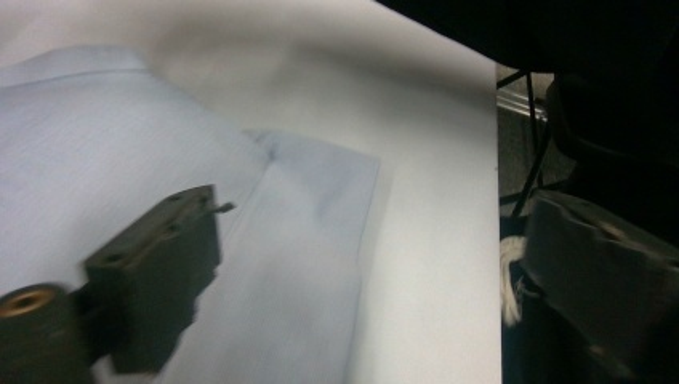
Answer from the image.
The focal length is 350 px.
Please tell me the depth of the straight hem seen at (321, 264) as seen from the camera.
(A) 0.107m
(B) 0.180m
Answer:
B
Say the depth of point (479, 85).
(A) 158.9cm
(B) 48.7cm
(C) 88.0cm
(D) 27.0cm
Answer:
D
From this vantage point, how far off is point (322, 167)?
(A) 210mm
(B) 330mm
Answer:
A
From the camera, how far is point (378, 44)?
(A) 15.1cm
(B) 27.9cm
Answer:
B
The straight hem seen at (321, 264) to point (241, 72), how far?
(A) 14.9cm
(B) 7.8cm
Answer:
A
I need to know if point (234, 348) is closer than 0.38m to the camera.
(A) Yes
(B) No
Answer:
A
